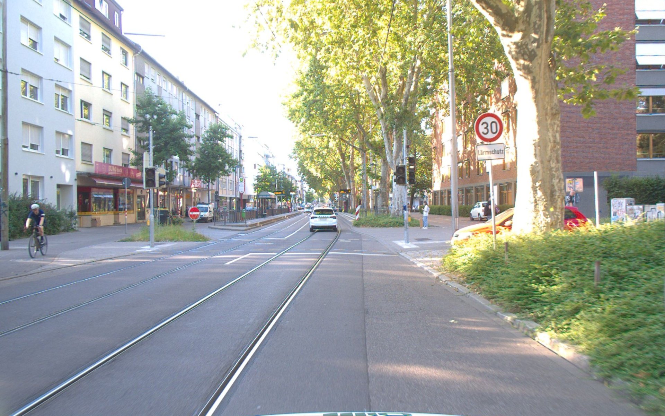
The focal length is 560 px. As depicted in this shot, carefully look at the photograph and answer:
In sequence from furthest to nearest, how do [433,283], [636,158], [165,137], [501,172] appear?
1. [501,172]
2. [165,137]
3. [636,158]
4. [433,283]

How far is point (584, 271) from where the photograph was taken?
7533mm

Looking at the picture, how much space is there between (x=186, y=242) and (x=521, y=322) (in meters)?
20.2

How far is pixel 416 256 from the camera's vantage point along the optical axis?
17364mm

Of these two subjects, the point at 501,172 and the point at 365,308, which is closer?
the point at 365,308

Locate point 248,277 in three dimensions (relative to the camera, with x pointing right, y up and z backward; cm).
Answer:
(-200, -154, -1244)

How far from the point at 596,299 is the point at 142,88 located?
168 feet

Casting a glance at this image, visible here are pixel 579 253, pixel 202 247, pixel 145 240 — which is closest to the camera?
pixel 579 253

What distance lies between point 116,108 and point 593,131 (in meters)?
36.7

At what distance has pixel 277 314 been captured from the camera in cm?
812

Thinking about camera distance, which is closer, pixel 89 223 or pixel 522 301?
pixel 522 301

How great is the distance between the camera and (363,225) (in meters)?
37.0

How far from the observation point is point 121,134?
4647 cm

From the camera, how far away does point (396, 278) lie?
39.9 feet

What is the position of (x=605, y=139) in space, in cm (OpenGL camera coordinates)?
(1890, 437, -3943)

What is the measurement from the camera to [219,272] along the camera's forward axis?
1324cm

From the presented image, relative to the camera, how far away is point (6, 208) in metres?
26.1

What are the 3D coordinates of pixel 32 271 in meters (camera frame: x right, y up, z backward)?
(-8.02, -1.67, -14.70)

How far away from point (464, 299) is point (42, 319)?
21.6ft

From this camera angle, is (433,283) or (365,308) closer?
(365,308)

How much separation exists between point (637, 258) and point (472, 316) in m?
2.29

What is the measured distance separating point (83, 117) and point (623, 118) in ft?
125

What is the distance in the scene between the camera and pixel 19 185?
1202 inches
